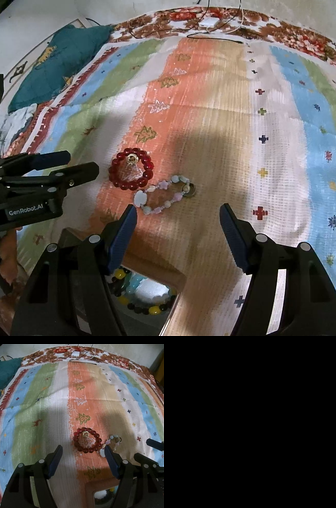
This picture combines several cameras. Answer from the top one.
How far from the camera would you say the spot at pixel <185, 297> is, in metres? 0.142
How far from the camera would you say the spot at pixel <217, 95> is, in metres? 0.270
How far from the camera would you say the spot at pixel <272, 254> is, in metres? 0.056
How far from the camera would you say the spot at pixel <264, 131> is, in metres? 0.217
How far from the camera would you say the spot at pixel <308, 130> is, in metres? 0.192
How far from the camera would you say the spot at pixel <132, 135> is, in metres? 0.269
